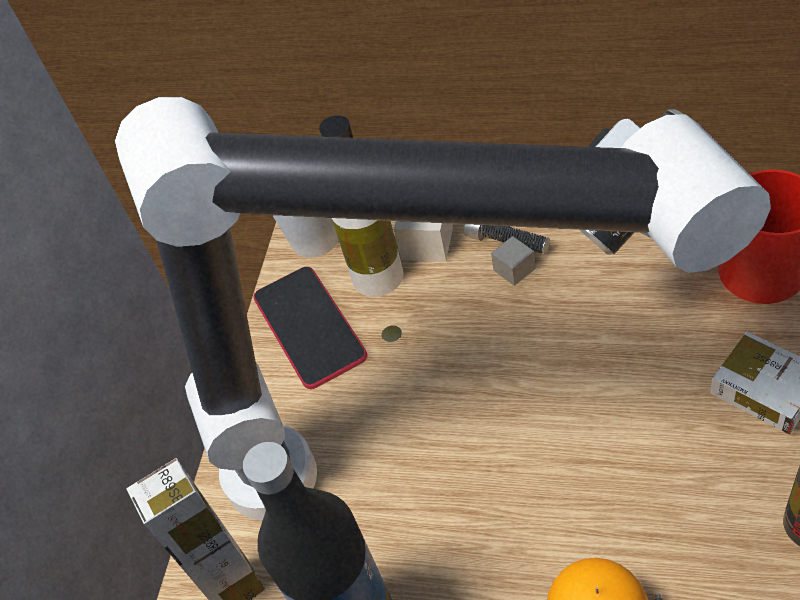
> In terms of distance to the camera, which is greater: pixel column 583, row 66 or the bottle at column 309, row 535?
Pixel column 583, row 66
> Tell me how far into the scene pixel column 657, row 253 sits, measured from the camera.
42.3 inches
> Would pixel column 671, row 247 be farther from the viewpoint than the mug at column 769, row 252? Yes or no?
No
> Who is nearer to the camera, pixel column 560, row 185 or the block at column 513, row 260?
Pixel column 560, row 185
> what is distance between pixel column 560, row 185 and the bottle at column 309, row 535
11.8 inches
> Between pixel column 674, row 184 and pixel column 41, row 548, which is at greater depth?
Pixel column 41, row 548
